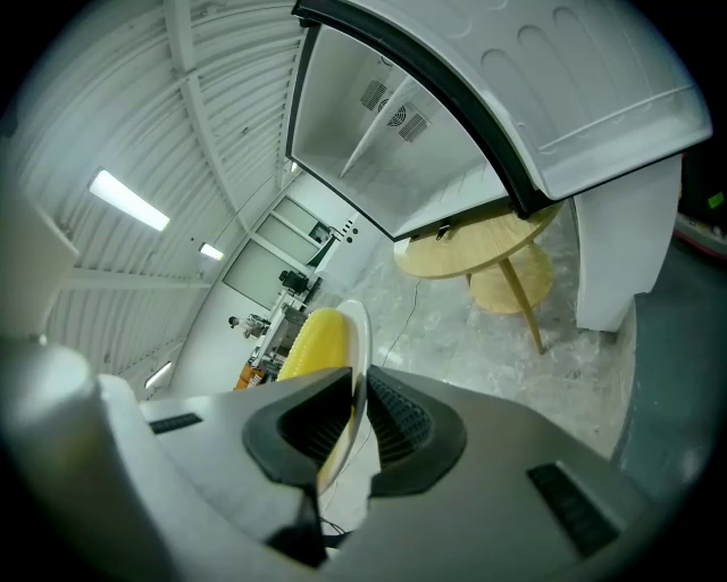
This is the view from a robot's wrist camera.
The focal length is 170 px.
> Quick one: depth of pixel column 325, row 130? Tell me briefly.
Around 0.421 m.
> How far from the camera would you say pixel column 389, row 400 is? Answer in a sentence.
Its depth is about 0.081 m.
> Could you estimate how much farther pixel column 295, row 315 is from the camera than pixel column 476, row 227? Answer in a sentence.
The gap is 2.181 m.
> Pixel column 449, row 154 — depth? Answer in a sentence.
The camera is 0.384 m from pixel column 449, row 154.
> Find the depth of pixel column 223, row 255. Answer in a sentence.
That's 3.372 m.
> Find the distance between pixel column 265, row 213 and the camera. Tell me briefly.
Somewhere near 4.389 m.
